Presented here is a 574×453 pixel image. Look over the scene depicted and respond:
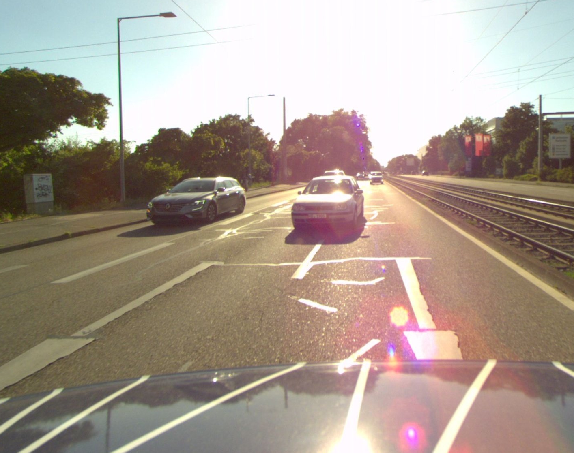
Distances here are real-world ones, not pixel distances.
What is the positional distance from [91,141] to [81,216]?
29.1ft

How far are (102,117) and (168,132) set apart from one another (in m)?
8.75

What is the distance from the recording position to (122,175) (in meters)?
21.4

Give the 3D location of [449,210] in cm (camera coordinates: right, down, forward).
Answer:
(674, -58, 1420)

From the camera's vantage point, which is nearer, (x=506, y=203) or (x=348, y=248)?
(x=348, y=248)

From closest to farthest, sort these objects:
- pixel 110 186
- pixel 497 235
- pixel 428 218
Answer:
pixel 497 235 → pixel 428 218 → pixel 110 186

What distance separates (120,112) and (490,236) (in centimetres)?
1646

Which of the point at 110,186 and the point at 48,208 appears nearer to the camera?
the point at 48,208

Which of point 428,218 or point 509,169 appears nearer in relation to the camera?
point 428,218

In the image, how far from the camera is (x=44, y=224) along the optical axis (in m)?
13.5

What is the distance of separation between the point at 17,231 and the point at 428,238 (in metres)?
11.4

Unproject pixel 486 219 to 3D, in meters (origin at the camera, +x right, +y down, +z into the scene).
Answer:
(6.99, -0.18, 11.82)

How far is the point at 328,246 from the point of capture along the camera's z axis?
331 inches

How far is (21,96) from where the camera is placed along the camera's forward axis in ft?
39.6

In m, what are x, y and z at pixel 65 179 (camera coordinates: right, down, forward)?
(-10.14, -2.43, 20.29)

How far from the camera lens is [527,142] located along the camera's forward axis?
51666 millimetres

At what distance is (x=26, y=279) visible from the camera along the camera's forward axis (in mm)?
7474

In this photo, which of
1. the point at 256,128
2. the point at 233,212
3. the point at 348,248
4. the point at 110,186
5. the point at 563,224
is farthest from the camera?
the point at 256,128

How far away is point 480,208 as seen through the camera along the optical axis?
1453 cm

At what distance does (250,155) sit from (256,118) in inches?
547

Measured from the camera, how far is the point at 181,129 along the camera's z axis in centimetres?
2321

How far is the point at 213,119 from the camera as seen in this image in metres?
42.7

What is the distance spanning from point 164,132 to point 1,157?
33.2 ft
